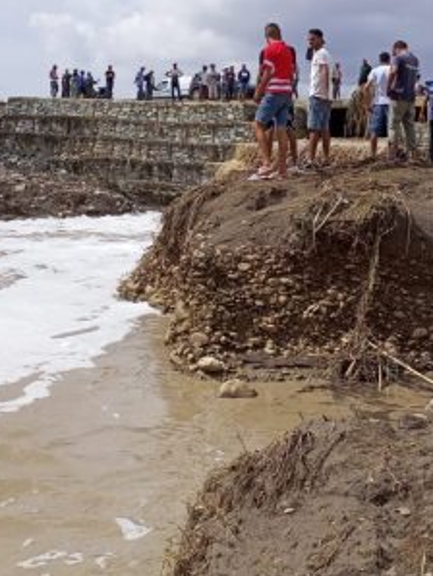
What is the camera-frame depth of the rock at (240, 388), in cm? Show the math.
Edge pixels: (218, 391), (257, 391)
Physical size across the view ≈ 25.6 cm
Apparent size = 257 − 218 = 39 px
Focal length ≈ 920 px
Distance = focal length × physical size / apparent size = 920 × 25.6 / 39 = 603.9 cm
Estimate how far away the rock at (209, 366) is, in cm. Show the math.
Edge pixels: (197, 360), (225, 372)
Physical size across the view ≈ 21.3 cm
Apparent size = √((225 − 197)² + (372 − 360)²) = 30 px
Distance = focal length × physical size / apparent size = 920 × 21.3 / 30 = 653.2 cm
